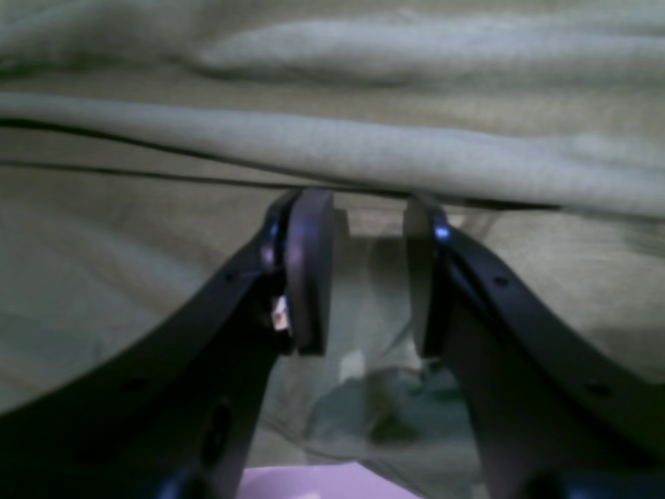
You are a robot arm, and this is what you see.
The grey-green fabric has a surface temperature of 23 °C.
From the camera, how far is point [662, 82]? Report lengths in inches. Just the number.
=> 5.0
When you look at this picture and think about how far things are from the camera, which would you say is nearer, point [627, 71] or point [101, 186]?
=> point [627, 71]
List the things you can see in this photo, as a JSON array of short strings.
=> ["two dark gripper fingers", "grey-green fabric", "pinkish-purple item at the bottom edge"]
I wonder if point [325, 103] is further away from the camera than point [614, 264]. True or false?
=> true
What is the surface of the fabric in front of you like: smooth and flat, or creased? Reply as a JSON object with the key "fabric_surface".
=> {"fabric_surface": "creased"}
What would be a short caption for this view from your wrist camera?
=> Open gripper over rumpled grey-green fabric
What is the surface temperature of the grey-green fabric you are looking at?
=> The grey-green fabric's surface temperature is 23 °C.
